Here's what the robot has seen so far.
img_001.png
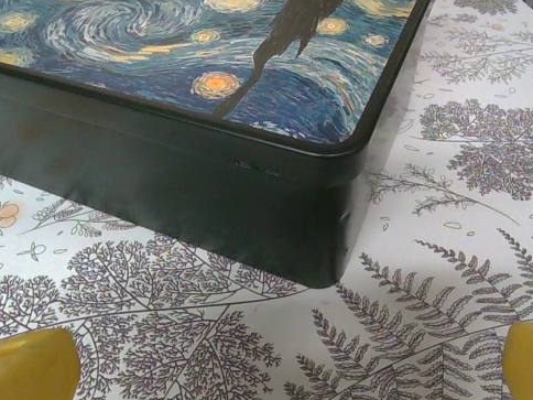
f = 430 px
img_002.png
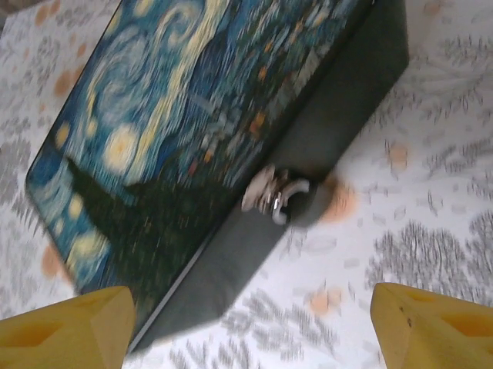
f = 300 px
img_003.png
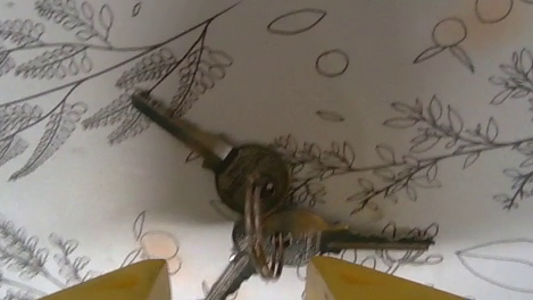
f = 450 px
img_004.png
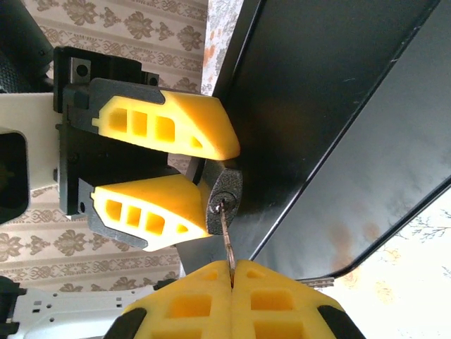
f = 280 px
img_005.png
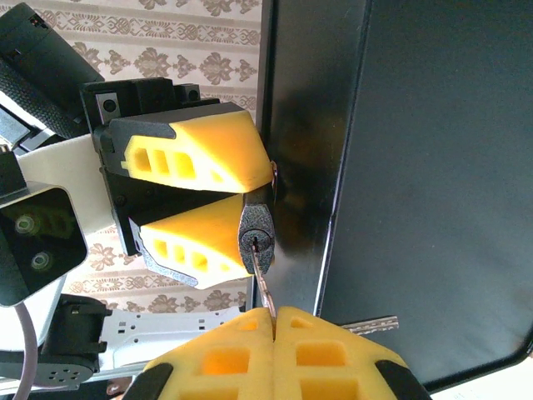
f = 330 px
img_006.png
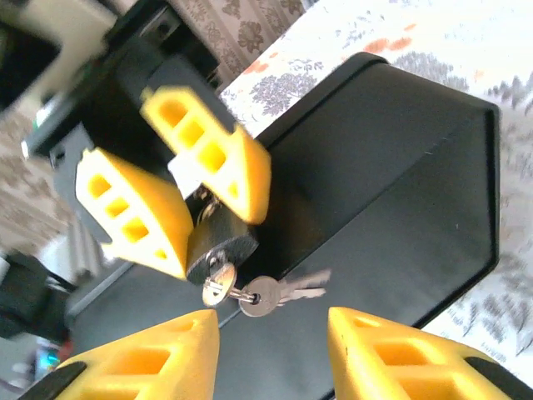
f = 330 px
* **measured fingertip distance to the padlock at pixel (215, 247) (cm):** 4
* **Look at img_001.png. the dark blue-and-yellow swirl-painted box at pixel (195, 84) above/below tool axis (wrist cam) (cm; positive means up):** +4
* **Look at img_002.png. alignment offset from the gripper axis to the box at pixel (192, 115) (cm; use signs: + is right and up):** (-3, +4)
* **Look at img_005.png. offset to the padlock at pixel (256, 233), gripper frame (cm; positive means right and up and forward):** (-1, +1, +3)
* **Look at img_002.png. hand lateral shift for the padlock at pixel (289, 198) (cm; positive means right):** +2
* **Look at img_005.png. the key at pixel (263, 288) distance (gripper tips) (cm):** 1
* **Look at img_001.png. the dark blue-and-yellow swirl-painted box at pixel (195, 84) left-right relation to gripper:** left
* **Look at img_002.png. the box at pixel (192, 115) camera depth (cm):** 16
